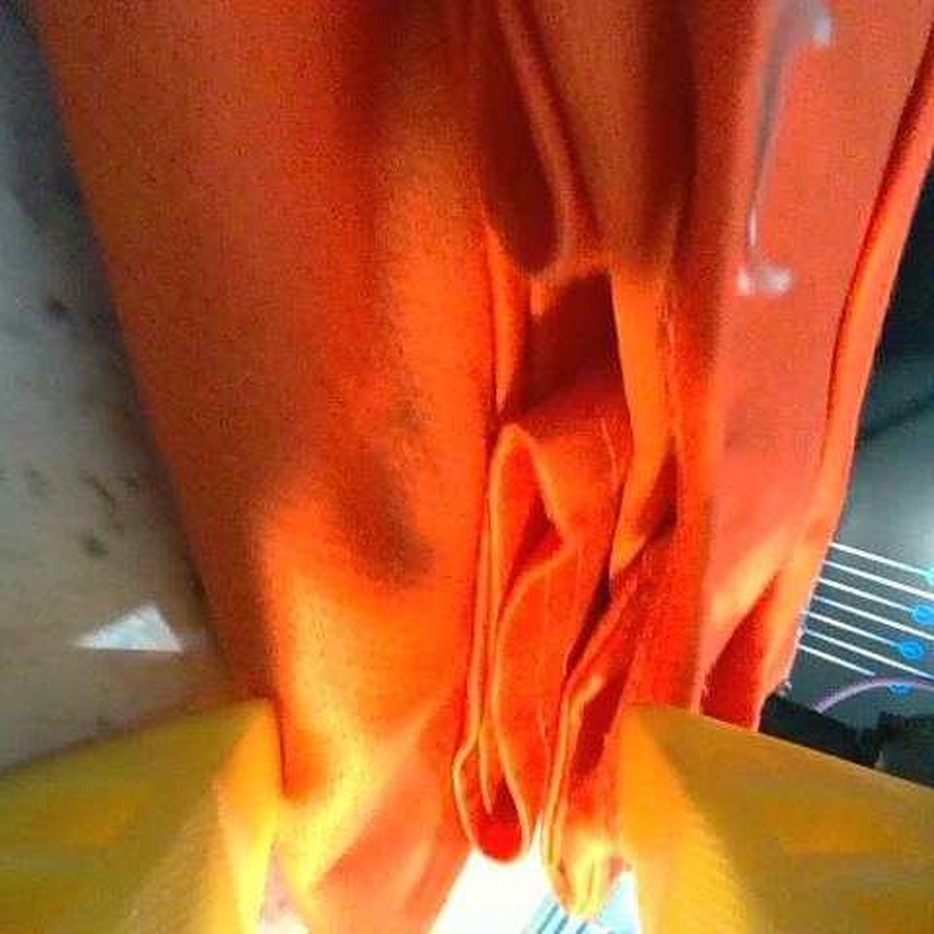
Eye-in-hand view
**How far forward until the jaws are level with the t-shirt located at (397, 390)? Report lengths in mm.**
about 10 mm

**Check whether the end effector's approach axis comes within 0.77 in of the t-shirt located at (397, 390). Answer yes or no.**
no

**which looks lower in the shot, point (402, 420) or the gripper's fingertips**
the gripper's fingertips

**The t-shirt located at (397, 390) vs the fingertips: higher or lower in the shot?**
higher

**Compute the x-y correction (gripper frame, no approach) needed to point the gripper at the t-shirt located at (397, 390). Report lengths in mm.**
left 6 mm / up 43 mm

